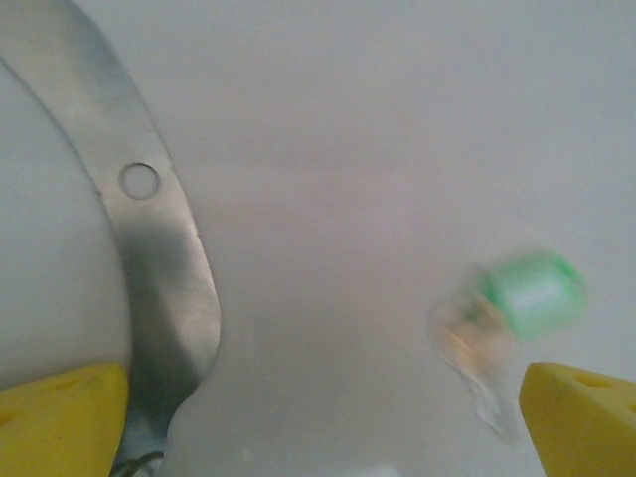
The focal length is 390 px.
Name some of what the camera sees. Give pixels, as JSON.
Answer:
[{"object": "keyring", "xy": [149, 229]}]

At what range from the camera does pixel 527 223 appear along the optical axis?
0.152 metres

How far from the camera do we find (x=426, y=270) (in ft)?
0.433

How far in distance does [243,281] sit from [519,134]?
12.0cm

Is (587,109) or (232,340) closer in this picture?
(232,340)

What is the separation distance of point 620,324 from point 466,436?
9.8cm

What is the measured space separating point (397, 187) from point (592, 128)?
0.109m

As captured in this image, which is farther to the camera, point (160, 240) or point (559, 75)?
point (559, 75)

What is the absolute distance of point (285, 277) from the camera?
0.365ft

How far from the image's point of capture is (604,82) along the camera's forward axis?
0.573 ft

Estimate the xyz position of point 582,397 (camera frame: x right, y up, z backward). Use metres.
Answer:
(0.050, -0.030, -0.073)

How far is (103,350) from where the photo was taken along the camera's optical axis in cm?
9.2

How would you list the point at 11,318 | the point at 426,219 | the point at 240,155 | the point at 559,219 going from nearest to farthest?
1. the point at 11,318
2. the point at 240,155
3. the point at 426,219
4. the point at 559,219

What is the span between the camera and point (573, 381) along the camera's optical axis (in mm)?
77

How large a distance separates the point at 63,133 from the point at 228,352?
0.219ft

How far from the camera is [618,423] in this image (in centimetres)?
6.4

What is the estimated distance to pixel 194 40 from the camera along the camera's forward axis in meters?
0.102

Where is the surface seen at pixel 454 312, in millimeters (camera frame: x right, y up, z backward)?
(48, -26, -136)
